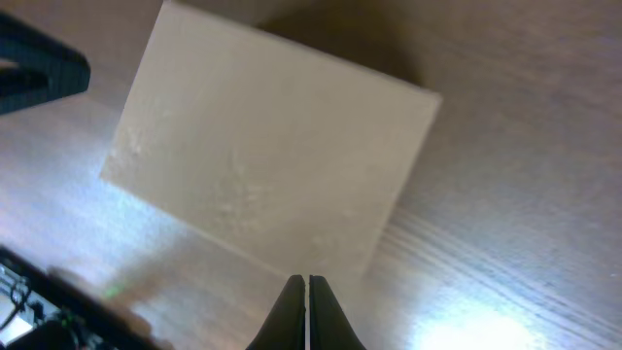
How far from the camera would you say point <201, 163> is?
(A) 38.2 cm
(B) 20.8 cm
B
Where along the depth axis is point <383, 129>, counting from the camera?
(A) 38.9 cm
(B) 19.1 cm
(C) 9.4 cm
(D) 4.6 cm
B
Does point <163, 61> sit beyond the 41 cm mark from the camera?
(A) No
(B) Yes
A
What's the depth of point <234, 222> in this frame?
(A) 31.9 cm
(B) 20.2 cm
B
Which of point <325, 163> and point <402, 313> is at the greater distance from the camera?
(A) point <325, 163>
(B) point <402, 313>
B
